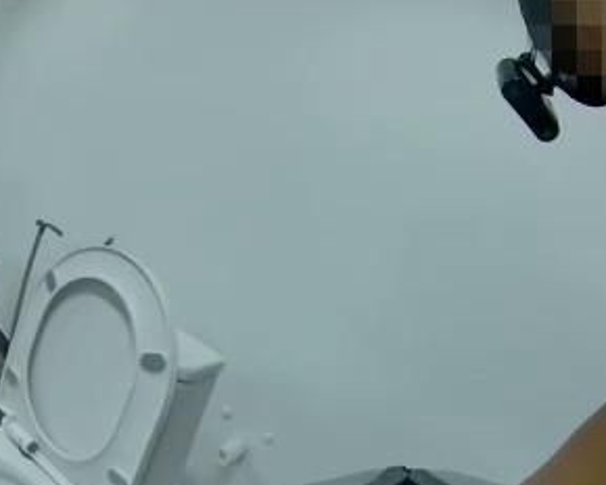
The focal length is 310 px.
### How far is point [274, 260] from me, looking through this camera, in cm?
90.8

### Can you tell if point [262, 74] is closer to the camera than point [352, 270]? Yes or no?
no

### Ranking point [527, 333] and point [410, 132] by distance from the camera, which comes out farther?
point [410, 132]

### How far is point [274, 260] away from point [527, 333], in cm?
72.7

### camera to point [485, 157] distance pls
Measure in cm.
81.5

### Looking at this photo, what's the depth of point [143, 391], in cm?
43.4

### How far is point [143, 391] to point [485, 157], in cm?
96.6

